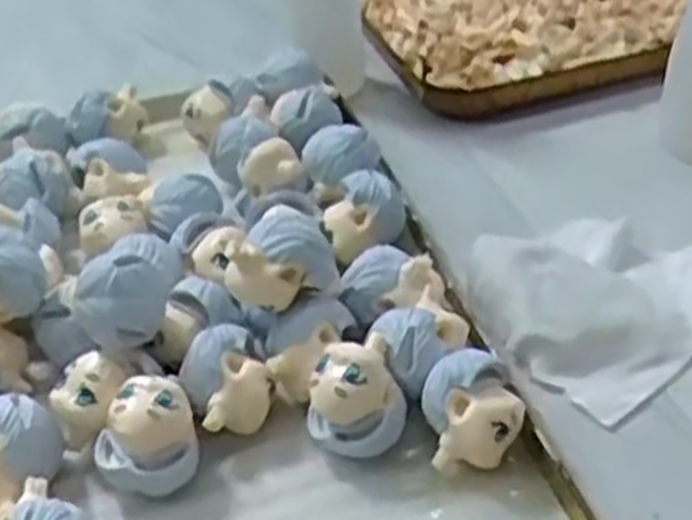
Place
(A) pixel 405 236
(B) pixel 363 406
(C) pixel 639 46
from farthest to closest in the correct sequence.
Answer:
(C) pixel 639 46 → (A) pixel 405 236 → (B) pixel 363 406

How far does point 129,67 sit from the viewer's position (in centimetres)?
46.0

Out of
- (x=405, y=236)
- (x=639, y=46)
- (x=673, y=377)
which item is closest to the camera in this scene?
(x=673, y=377)

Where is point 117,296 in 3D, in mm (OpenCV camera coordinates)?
(-57, 9, 264)

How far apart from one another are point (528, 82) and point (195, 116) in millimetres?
120

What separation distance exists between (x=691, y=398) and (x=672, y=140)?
117 mm

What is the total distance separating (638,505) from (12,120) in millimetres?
240

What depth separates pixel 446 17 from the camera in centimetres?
42.4

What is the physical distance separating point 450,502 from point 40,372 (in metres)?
0.125

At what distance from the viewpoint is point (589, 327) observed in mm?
285

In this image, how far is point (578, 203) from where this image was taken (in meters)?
0.340

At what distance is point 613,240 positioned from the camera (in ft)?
1.035

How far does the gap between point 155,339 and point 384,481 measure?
7.3 cm

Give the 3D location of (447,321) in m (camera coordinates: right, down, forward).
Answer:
(0.026, 0.016, 0.271)

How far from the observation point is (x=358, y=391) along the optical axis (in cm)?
24.8

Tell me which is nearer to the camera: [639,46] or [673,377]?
[673,377]

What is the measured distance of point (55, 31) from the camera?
0.496 m

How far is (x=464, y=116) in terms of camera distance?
0.386 meters

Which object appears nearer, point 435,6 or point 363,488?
point 363,488

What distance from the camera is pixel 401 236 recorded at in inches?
12.81

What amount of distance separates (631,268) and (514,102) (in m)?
0.099

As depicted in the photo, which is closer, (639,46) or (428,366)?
(428,366)

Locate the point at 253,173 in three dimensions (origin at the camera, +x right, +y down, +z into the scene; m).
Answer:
(-0.029, -0.027, 0.329)
